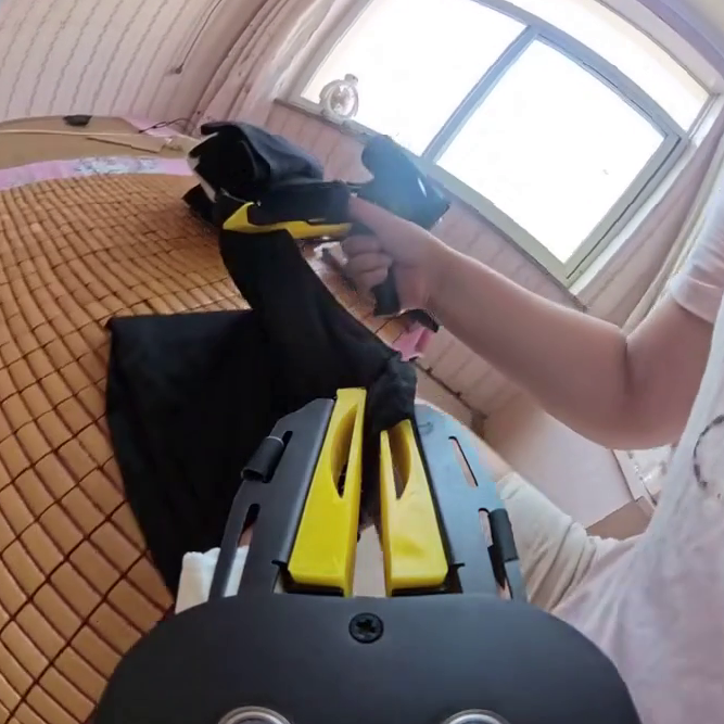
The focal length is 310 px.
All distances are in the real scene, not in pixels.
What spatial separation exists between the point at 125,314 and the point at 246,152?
367 mm

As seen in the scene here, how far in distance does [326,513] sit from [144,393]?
278 mm

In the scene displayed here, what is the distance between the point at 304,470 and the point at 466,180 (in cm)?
182.3

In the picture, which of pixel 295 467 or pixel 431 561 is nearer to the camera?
pixel 431 561

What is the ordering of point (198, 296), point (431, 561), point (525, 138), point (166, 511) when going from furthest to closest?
point (525, 138) > point (198, 296) > point (166, 511) > point (431, 561)

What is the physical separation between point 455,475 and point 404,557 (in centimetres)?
2.9

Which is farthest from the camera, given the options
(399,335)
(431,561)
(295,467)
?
(399,335)

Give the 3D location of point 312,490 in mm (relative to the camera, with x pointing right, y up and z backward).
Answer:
(-14, -34, -76)

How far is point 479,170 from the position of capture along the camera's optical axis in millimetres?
1422

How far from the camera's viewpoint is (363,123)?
1427 mm

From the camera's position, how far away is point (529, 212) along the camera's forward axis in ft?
4.641

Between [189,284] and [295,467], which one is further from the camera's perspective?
[189,284]

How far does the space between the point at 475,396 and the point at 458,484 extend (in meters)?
1.825

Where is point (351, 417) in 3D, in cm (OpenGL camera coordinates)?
(-0.4, -2.0, -10.7)

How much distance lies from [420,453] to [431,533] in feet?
0.093

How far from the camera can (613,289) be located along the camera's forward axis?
1.270 m

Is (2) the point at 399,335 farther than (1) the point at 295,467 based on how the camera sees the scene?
Yes

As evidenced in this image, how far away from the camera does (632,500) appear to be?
2.014 feet

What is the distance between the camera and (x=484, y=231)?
4.537 ft

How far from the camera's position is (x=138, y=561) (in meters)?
0.164

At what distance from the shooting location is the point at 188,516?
0.668ft

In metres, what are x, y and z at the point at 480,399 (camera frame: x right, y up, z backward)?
(0.722, -0.225, -1.764)

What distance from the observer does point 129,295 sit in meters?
0.346
